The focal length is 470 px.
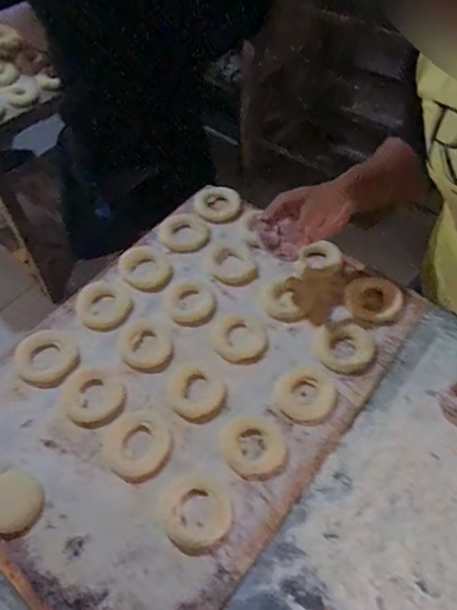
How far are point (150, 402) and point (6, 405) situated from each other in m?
0.192

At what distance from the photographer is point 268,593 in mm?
485

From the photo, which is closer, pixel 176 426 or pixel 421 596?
pixel 421 596

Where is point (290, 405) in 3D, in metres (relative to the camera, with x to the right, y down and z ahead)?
(0.078, 0.126, 0.595)

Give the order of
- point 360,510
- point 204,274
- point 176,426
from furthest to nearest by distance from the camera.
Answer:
1. point 204,274
2. point 176,426
3. point 360,510

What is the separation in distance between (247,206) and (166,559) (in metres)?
0.537

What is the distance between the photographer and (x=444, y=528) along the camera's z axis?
0.515m

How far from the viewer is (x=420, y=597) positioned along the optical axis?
47.8 centimetres

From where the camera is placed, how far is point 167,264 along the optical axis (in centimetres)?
72.1

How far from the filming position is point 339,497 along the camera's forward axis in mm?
540

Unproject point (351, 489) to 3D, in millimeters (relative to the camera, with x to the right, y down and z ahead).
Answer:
(142, 212, 544)

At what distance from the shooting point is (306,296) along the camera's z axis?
0.693 m

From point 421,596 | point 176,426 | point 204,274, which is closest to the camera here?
point 421,596

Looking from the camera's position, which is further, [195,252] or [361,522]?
[195,252]

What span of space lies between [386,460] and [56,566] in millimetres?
385

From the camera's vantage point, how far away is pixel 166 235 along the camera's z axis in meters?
0.754

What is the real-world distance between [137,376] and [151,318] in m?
0.092

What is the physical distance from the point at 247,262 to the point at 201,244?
82mm

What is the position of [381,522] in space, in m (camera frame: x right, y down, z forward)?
(0.169, 0.240, 0.520)

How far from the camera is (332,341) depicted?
645mm

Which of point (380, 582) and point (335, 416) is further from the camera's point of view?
point (335, 416)

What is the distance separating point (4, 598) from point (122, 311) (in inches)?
14.31

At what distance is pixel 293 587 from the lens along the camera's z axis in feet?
1.601
